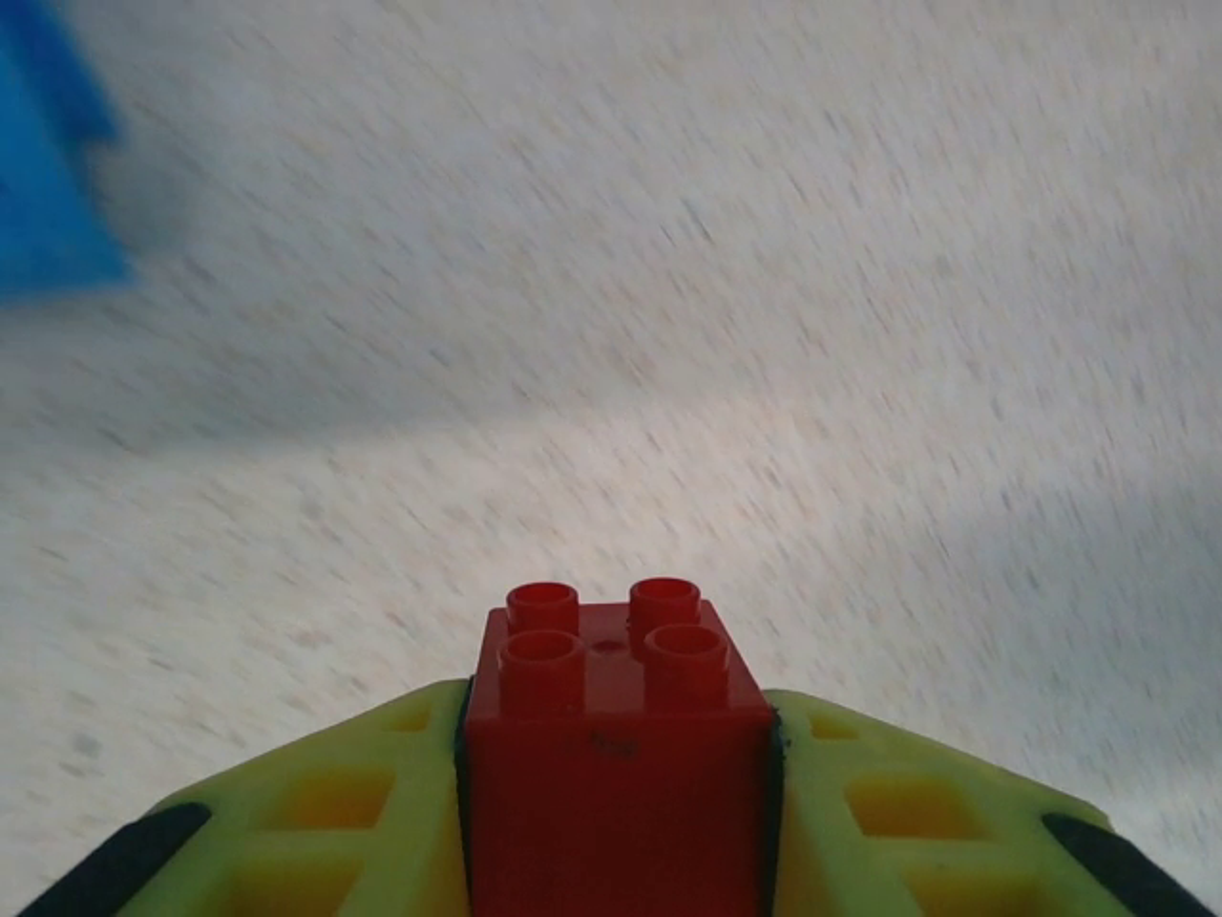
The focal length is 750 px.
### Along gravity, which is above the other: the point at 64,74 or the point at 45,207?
point at 45,207

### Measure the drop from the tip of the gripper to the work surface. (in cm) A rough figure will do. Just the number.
15

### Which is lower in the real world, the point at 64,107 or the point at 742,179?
point at 742,179

